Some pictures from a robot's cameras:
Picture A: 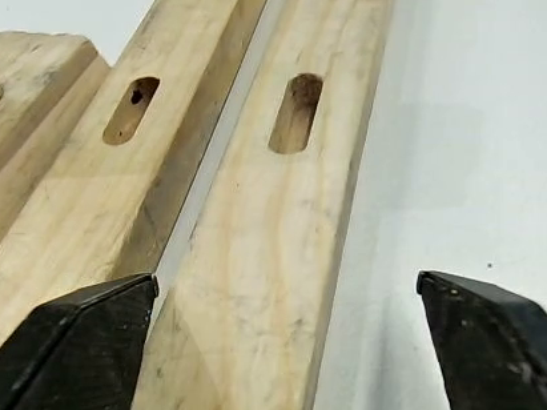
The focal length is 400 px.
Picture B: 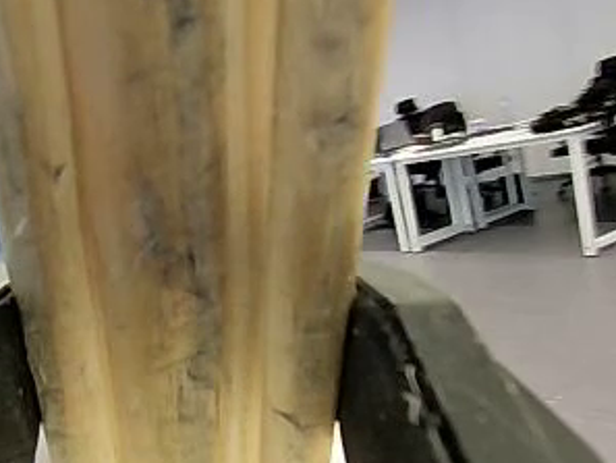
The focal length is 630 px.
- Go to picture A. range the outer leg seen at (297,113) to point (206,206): 45 millimeters.
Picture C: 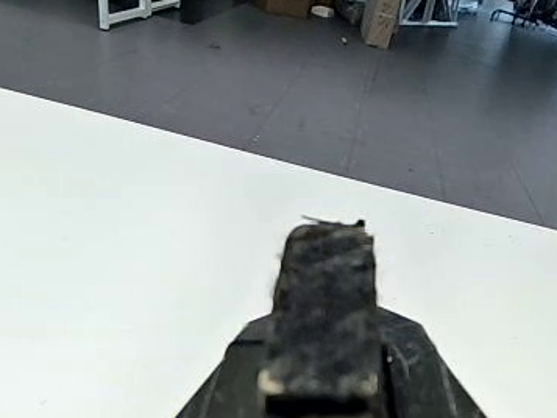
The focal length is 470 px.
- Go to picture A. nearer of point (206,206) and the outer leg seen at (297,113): Point (206,206).
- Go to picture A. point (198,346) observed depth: 85 millimeters.
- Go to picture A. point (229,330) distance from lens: 86 millimeters.
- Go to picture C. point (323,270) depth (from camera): 68 millimeters.
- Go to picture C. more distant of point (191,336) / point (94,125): Point (94,125).
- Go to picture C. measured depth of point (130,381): 210 millimeters.
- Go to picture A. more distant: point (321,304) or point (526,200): Point (526,200).
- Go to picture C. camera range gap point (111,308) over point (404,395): 188 millimeters.
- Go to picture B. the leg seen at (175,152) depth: 66 millimeters.
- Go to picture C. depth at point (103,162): 376 millimeters.
